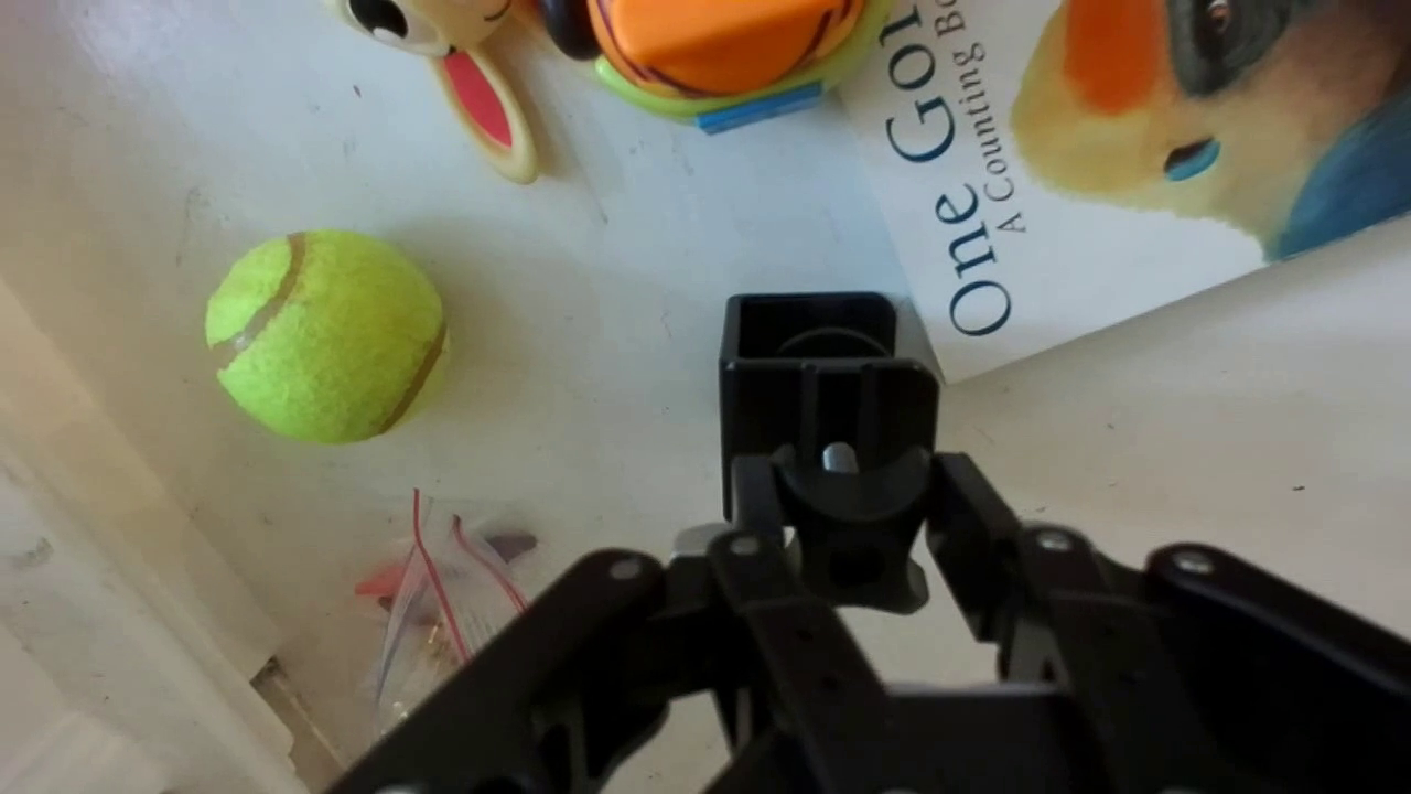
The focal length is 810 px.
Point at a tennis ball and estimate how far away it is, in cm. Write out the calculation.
Pixel: (325, 323)
Edge pixels: (306, 232), (347, 441)
Size in pixels = √((347 − 306)² + (441 − 232)²) = 213 px
Actual size ≈ 5.7 cm
Distance = focal length × actual size / size in pixels = 810 × 5.7 / 213 = 21.7 cm
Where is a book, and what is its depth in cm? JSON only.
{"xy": [1124, 147], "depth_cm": 22.4}
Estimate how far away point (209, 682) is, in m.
0.245
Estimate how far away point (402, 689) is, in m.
0.322
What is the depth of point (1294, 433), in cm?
26.6
